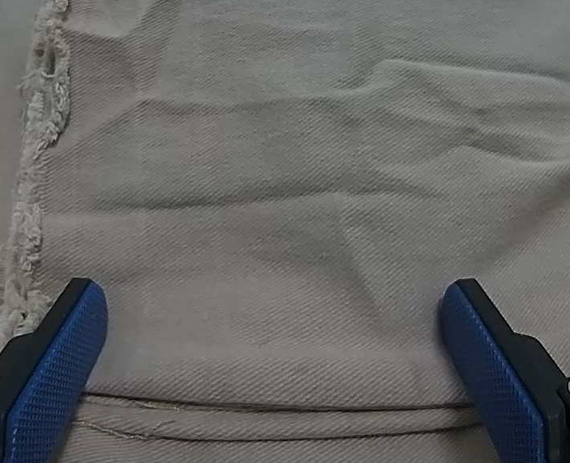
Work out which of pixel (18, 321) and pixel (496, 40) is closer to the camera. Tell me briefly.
Pixel (18, 321), by the look of it.
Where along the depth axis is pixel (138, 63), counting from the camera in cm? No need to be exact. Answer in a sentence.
I'd say 14 centimetres.
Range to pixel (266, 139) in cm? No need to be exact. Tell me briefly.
13 centimetres from the camera.
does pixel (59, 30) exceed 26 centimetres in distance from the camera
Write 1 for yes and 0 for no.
0
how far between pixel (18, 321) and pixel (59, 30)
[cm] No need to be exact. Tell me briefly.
Roughly 9 centimetres.
